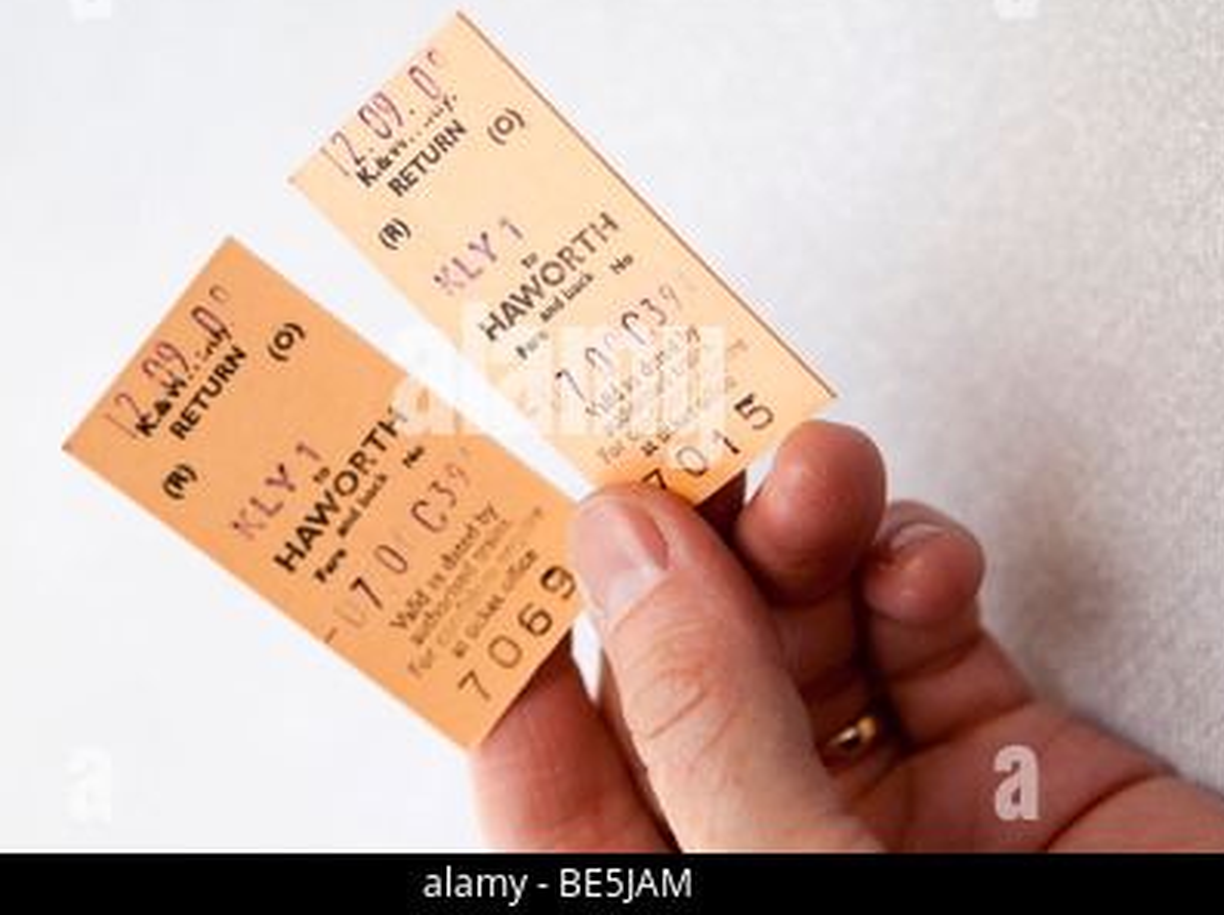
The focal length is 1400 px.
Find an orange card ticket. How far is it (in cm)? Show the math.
Pixel: (553, 275)
Edges: (368, 103), (756, 454)
Apparent size = √((756 - 368)² + (454 - 103)²) = 523 px
True size ≈ 5.5 cm
Distance from the camera = focal length × true size / apparent size = 1400 × 5.5 / 523 = 14.7 cm
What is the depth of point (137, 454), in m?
0.149
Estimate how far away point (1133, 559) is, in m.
0.172
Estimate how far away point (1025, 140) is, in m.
0.180
